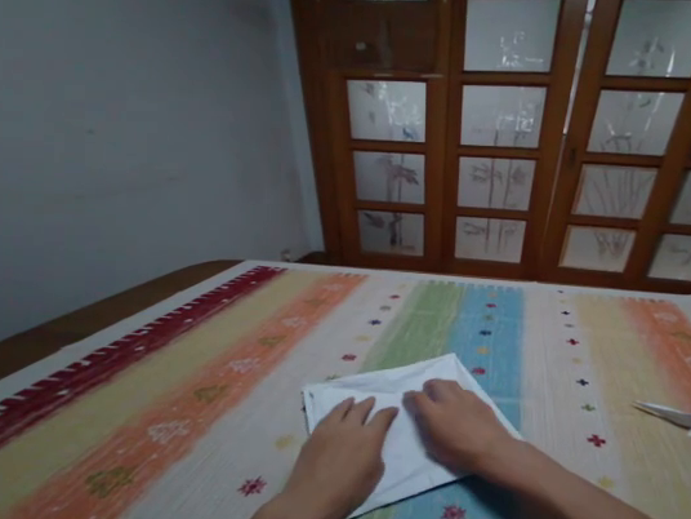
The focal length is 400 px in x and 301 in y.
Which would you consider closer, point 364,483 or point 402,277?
point 364,483

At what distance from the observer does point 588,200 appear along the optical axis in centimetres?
197.1

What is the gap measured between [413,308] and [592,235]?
1.852 meters

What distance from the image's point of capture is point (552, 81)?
1769 mm

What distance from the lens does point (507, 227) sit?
2.282m

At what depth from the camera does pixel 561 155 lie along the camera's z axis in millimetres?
1907

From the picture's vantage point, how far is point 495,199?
7.270 ft

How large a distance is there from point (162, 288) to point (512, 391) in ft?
2.544

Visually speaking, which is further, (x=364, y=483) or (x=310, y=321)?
(x=310, y=321)

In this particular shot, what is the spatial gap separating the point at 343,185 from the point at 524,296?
1.871 m

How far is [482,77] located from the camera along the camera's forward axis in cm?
190.0

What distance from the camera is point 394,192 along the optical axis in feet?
7.864

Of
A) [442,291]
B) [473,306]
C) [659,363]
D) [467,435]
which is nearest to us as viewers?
[467,435]

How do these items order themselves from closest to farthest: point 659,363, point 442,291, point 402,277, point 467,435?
point 467,435 → point 659,363 → point 442,291 → point 402,277

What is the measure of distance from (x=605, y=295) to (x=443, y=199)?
165.1 centimetres

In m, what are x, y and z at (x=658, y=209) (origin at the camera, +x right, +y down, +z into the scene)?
(1.689, -0.379, 1.858)

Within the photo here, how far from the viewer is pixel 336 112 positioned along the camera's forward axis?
2261 millimetres

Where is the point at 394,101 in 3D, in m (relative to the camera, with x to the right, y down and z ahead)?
(0.258, -1.043, 2.089)

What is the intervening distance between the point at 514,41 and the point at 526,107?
1.169 ft

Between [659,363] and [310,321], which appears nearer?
[659,363]

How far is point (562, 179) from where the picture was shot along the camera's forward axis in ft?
6.421

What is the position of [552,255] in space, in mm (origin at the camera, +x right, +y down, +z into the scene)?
(1222, -43, 2188)

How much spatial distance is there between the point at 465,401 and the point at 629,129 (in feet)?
6.731
